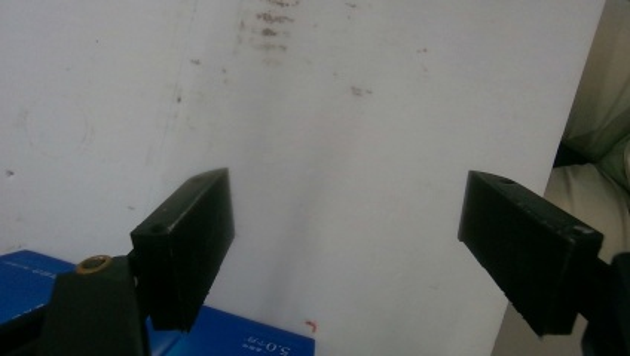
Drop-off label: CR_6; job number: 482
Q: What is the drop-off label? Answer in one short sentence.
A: The drop-off label is CR_6.
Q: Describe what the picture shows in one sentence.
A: Two black gripper fingers are held apart over a scuffed white surface, with a blue item with white printing at the lower left and beige material at the right edge.
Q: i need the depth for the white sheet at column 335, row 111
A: 9.7 in
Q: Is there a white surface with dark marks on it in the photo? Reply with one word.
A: Yes
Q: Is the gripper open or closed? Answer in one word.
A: Open
